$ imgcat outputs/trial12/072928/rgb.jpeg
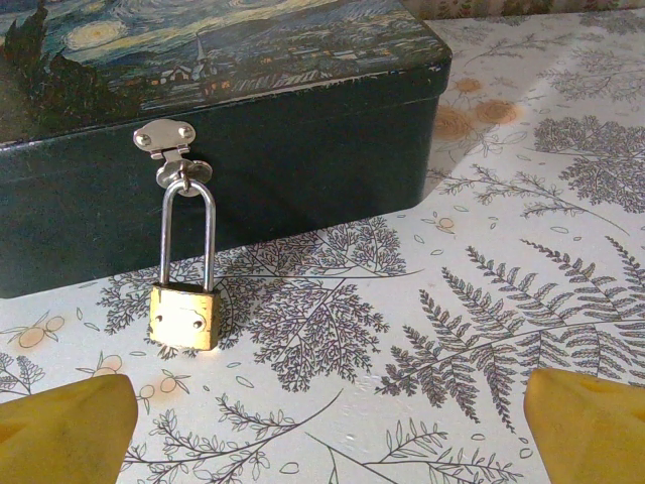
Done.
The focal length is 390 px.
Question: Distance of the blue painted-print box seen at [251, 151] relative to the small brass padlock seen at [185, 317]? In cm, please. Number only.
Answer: 7.7

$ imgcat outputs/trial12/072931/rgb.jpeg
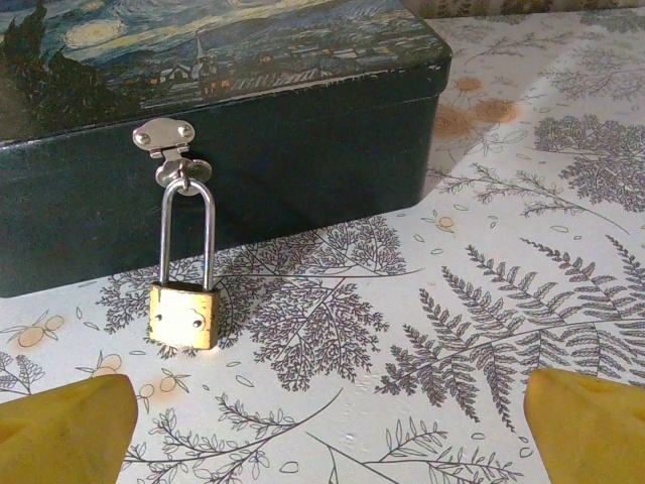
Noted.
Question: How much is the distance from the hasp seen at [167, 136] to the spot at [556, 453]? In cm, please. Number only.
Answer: 15.6

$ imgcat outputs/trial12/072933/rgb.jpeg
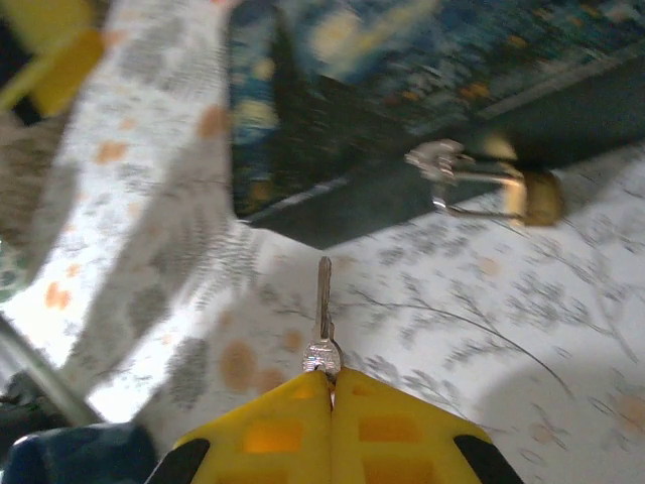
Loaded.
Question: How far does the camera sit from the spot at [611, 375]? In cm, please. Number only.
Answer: 18.6

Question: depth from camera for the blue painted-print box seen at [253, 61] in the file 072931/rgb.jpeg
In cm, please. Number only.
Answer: 16.9

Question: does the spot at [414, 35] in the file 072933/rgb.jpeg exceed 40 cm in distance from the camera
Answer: no

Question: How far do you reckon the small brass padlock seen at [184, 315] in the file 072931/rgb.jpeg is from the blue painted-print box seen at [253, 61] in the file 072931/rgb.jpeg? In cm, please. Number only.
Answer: 11.3

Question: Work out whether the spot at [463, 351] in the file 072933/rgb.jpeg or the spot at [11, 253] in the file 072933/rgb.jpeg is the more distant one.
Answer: spot at [11, 253] in the file 072933/rgb.jpeg

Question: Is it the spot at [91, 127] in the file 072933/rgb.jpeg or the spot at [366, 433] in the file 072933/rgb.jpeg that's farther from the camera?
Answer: spot at [91, 127] in the file 072933/rgb.jpeg

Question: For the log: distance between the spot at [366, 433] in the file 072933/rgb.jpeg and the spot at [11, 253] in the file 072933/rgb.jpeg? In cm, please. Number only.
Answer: 63.7

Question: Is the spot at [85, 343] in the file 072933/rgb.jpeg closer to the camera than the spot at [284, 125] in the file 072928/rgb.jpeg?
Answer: no

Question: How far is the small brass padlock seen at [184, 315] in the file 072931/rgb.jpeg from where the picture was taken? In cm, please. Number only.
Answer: 16.7

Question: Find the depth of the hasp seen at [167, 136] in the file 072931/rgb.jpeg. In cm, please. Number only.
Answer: 15.2

